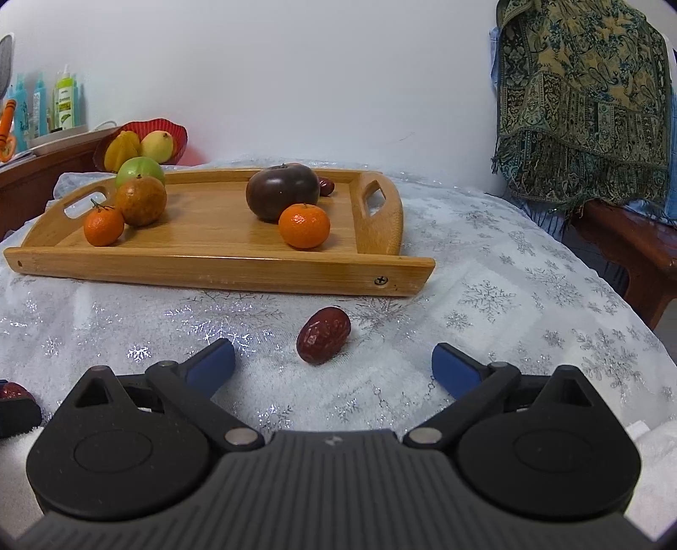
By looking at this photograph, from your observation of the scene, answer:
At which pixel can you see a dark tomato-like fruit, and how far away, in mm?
(282, 191), 252 mm

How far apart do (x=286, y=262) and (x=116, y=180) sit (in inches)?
10.03

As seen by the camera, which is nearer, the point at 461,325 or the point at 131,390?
the point at 131,390

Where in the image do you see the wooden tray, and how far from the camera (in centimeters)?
(220,269), 18.4 centimeters

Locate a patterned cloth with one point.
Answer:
(584, 102)

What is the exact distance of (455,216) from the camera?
35.2 centimetres

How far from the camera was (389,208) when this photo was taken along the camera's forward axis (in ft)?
0.79

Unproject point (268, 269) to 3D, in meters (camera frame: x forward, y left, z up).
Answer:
(0.184, 0.040, 0.001)

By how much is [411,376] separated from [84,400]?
0.450ft

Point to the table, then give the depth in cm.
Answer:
(508, 296), 20.7 cm

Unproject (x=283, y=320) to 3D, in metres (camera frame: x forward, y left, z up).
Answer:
(0.176, 0.030, -0.028)

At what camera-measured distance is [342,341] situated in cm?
15.2

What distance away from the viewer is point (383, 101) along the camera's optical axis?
2.062ft

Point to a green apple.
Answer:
(141, 169)

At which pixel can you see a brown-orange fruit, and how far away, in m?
[141,200], 0.241 m

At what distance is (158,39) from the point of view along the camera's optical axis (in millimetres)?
547

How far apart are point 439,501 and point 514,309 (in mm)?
191

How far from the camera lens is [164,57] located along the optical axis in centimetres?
57.4

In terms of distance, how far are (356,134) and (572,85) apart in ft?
1.73

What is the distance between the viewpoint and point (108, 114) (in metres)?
0.64

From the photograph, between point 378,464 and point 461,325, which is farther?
point 461,325

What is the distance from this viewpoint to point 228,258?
0.590ft

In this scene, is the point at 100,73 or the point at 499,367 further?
the point at 100,73
